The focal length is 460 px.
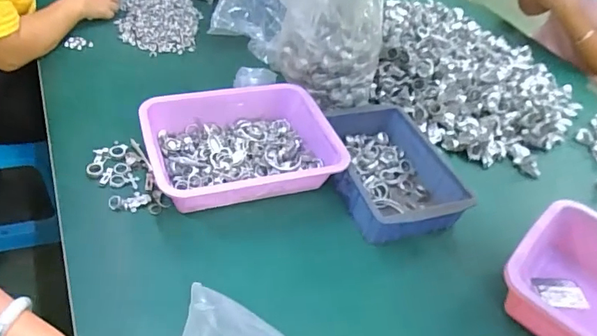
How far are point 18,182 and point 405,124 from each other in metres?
1.196

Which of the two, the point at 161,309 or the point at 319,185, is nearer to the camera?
the point at 161,309

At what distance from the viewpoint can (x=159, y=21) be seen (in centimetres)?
101.7

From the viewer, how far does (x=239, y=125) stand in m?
0.804

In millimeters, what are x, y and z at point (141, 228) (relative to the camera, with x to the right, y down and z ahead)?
(-235, 90, 672)

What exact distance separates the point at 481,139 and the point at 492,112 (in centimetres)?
8.3

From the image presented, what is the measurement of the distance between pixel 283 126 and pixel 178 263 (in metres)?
0.310

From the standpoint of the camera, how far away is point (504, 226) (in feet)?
2.726

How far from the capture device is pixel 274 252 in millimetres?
675

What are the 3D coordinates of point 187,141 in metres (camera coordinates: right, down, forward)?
(-0.193, -0.047, 0.783)

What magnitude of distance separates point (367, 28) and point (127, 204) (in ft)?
1.727

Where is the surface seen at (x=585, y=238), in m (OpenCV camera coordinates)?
(0.417, 0.102, 0.749)

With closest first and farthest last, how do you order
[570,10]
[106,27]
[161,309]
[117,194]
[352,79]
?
[161,309], [117,194], [352,79], [106,27], [570,10]

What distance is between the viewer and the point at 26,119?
37.51 inches

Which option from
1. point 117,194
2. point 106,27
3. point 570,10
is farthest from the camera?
point 570,10

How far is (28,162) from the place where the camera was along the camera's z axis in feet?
3.522

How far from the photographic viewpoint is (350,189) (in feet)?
2.495

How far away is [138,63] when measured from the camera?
3.162 ft

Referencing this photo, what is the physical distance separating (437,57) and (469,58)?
0.089m

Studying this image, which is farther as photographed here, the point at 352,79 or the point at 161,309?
the point at 352,79

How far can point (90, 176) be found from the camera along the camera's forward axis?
2.292ft

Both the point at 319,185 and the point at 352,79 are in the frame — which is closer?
the point at 319,185

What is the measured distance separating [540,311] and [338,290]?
0.803 feet
